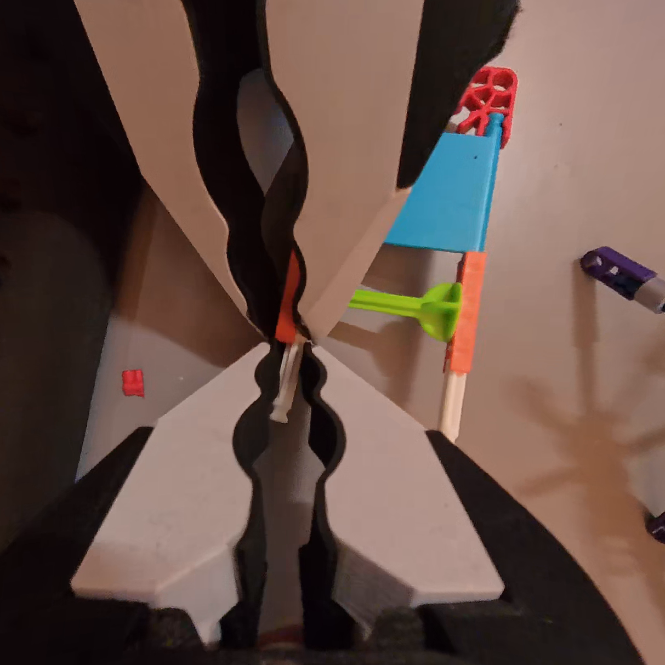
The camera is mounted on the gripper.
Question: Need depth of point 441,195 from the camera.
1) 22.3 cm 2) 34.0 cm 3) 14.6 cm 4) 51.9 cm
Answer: 3)

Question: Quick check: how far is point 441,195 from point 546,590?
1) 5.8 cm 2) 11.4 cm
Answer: 2)

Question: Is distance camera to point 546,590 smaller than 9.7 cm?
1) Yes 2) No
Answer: 1)

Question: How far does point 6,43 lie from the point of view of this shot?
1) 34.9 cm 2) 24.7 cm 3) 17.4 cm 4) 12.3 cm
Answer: 4)

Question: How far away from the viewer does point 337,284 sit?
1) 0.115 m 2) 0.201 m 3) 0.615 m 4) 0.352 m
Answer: 1)

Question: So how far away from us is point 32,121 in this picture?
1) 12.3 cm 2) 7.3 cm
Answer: 1)

